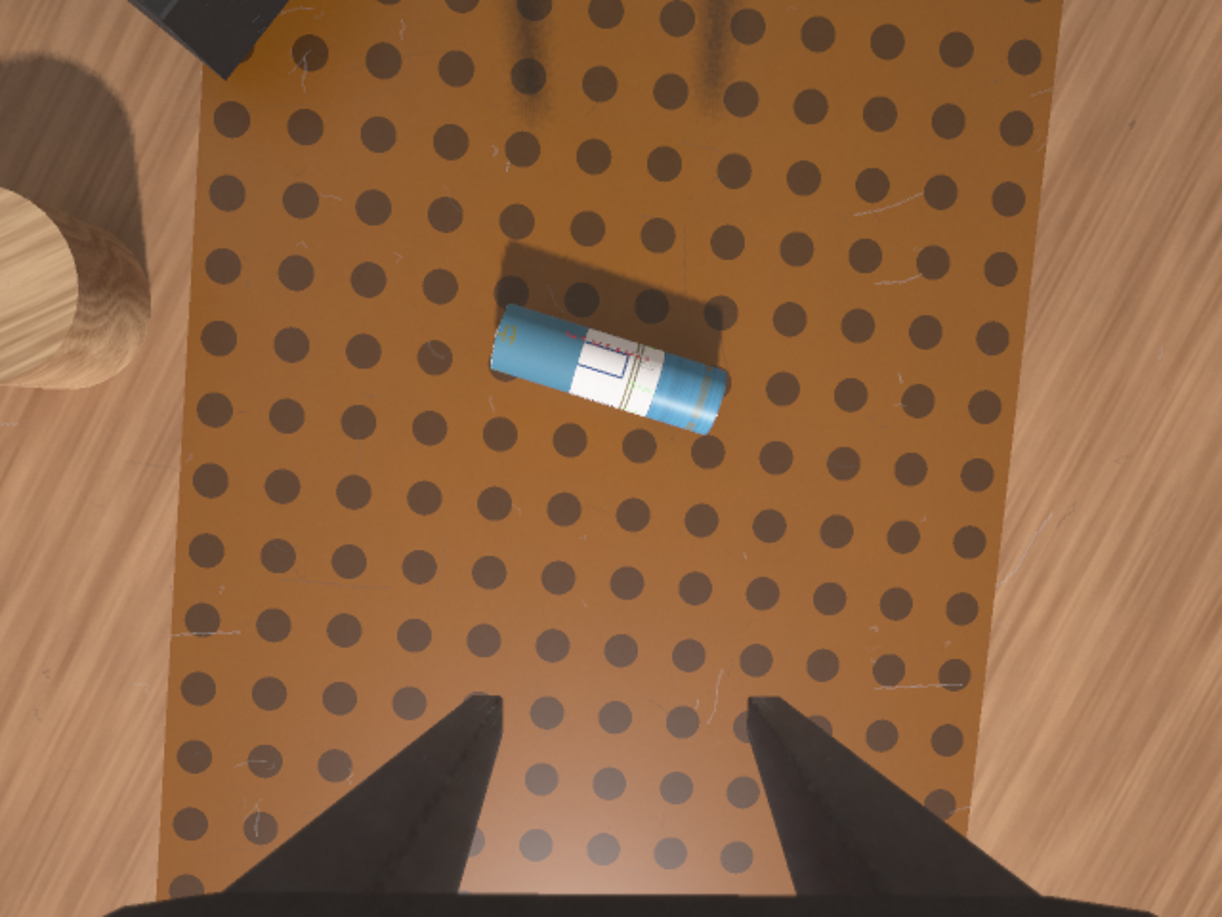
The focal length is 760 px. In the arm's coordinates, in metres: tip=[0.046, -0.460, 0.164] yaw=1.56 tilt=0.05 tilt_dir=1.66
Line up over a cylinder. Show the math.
Cylinder: pixel (65, 298)
Where the gripper would land: (605, 581)
Gap right in the picture ≈ -0.146 m
Gap up in the picture ≈ 0.086 m
Picture right, in the arm's axes = (cos(yaw), sin(yaw)) = (cos(1.56), sin(1.56)) = (0.011, 1.000)
Picture up, in the arm's axes = (-sin(yaw), cos(yaw)) = (-1.000, 0.011)
Move = gap right · picture right + gap up · picture up = -0.146 · (0.011, 1.000) + 0.086 · (-1.000, 0.011) = (-0.088, -0.145) m
Target = tip + move = (0.046, -0.460) + (-0.088, -0.145) = (-0.042, -0.605) m
Length of the move = √((-0.088)² + (-0.145)²) = 0.170 m
Lined up to begin with (within 0.02 m)? 0.170 ≥ 0.02, so no
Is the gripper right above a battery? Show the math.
Battery: pixel (608, 369)
Where the gripper would land: (605, 581)
Gap right in the picture ≈ 0.000 m
Gap up in the picture ≈ 0.068 m
Picture right, in the arm's axes = (cos(yaw), sin(yaw)) = (cos(1.56), sin(1.56)) = (0.011, 1.000)
Picture up, in the arm's axes = (-sin(yaw), cos(yaw)) = (-1.000, 0.011)
Move = gap right · picture right + gap up · picture up = 0.000 · (0.011, 1.000) + 0.068 · (-1.000, 0.011) = (-0.068, 0.001) m
Target = tip + move = (0.046, -0.460) + (-0.068, 0.001) = (-0.022, -0.459) m
Length of the move = √((-0.068)² + 0.001²) = 0.068 m
Lined up (within 0.02 m)? 0.068 ≥ 0.02, so no
